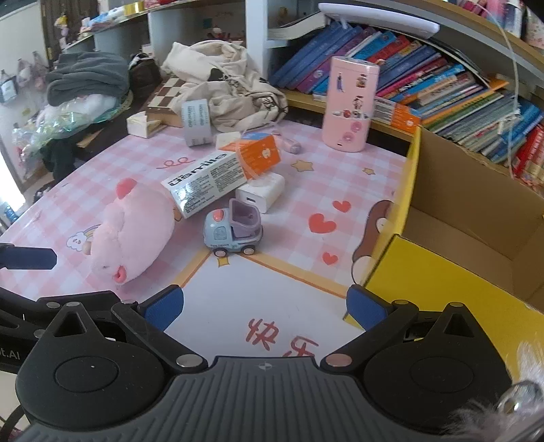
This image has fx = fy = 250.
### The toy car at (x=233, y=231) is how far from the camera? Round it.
Approximately 0.25 metres.

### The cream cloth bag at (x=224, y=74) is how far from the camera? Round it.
Approximately 0.43 metres.

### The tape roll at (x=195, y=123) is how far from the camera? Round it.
Approximately 0.38 metres.

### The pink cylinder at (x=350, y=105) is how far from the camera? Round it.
Approximately 0.36 metres.

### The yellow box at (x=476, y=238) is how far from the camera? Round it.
Approximately 0.26 metres.

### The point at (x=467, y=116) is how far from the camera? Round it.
Approximately 0.37 metres.

